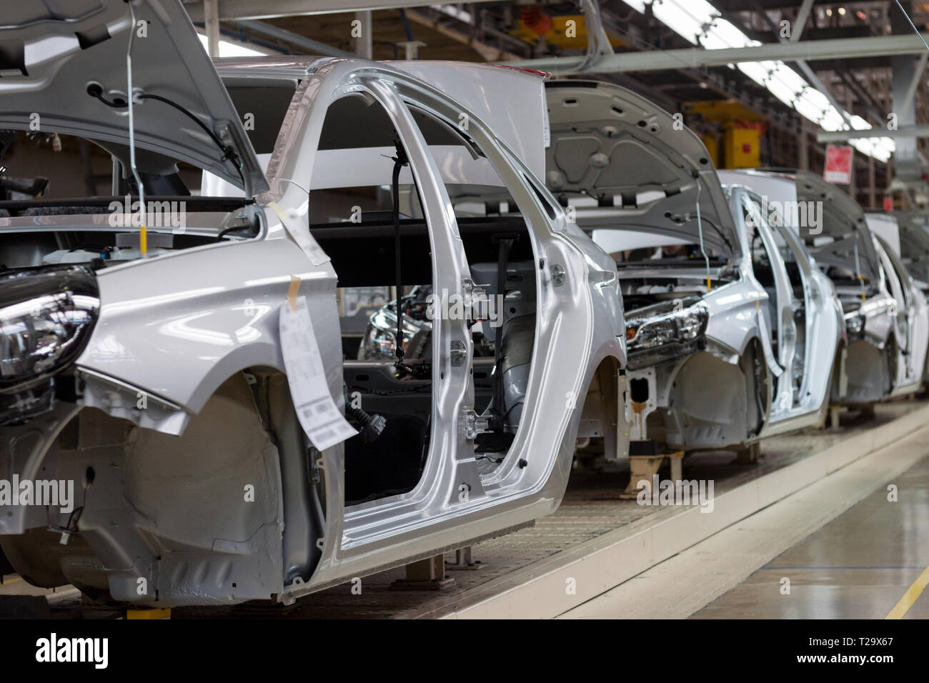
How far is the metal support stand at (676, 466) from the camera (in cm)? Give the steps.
Endpoints: (676, 451), (678, 481)
Real span ~ 18.0 cm
Apparent span = sqrt((678 - 676)**2 + (481 - 451)**2) = 30 px
Focal length ~ 1150 px
Distance = focal length * real span / apparent span = 1150 * 18.0 / 30 = 690.0 cm
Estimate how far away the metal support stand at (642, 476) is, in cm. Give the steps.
Endpoints: (620, 497), (664, 455)
Real span ~ 35.2 cm
Apparent span = sqrt((664 - 620)**2 + (497 - 455)**2) = 61 px
Distance = focal length * real span / apparent span = 1150 * 35.2 / 61 = 663.6 cm
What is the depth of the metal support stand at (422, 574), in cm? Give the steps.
Endpoints: (390, 587), (445, 571)
Real span ~ 20.8 cm
Apparent span = sqrt((445 - 390)**2 + (587 - 571)**2) = 57 px
Distance = focal length * real span / apparent span = 1150 * 20.8 / 57 = 419.6 cm
